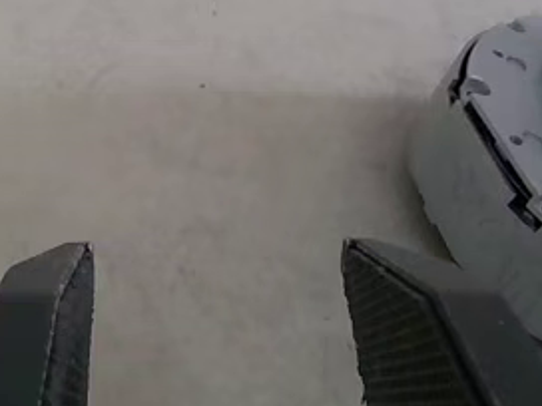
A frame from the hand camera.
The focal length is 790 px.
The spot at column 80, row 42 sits 205 millimetres from the camera.
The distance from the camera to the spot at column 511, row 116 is 182 millimetres.
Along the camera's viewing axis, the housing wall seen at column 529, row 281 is 174 millimetres out.
